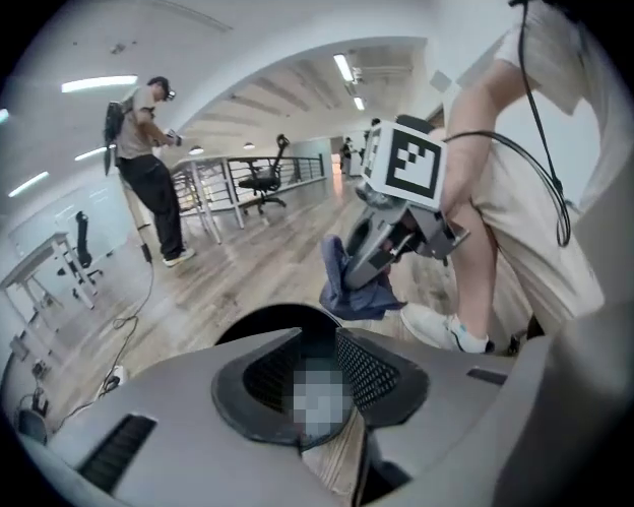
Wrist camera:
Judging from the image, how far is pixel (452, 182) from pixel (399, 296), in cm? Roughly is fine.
Around 52 centimeters.
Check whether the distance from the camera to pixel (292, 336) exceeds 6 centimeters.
Yes.
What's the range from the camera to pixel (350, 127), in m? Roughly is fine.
Roughly 4.56 meters from the viewpoint.
